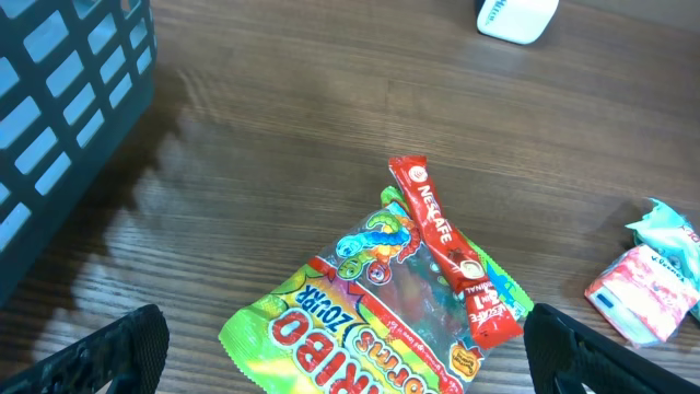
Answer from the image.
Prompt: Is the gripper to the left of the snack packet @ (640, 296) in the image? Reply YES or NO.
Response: YES

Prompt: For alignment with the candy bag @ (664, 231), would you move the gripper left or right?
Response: Right, as far as I can tell.

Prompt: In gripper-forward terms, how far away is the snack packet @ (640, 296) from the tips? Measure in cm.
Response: 13.4 centimetres more.

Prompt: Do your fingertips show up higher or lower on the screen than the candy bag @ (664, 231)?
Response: The fingertips are lower in the 2D image.

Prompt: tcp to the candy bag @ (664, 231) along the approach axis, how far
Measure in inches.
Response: It's 7.3 inches.

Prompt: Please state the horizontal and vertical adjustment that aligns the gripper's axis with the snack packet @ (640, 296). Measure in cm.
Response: Go 21.8 centimetres right and 11.0 centimetres down.

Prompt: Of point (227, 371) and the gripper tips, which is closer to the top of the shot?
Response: The gripper tips are closer to the top edge than point (227, 371).

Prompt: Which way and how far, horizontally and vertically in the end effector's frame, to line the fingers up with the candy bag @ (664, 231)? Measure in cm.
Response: The gripper should go 26.8 centimetres right and 8.5 centimetres down.

